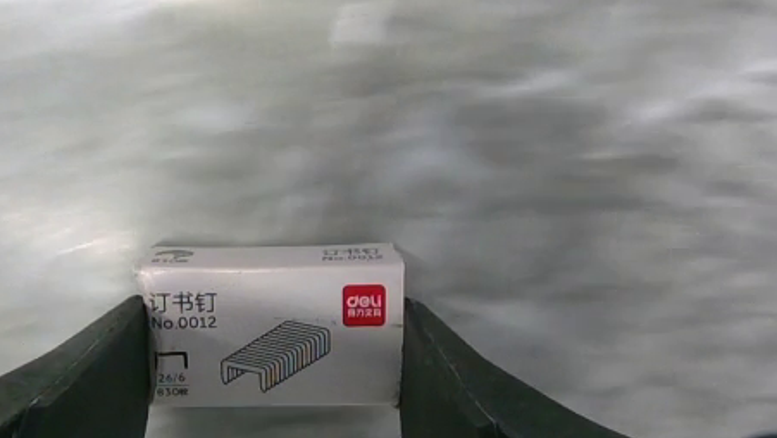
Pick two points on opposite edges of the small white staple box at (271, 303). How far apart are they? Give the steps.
Actual size ~ 3.2 cm
Edges: (271, 246), (272, 403)
Apparent size = sqrt((272 - 271)**2 + (403 - 246)**2) = 157 px
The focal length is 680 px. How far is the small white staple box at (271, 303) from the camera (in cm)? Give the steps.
Depth = focal length * actual size / apparent size = 680 * 3.2 / 157 = 13.9 cm
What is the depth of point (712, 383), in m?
0.157
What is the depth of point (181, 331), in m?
0.138
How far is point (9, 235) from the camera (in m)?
0.148
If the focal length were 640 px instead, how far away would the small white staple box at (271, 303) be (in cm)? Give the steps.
Depth = focal length * actual size / apparent size = 640 * 3.2 / 157 = 13.0 cm
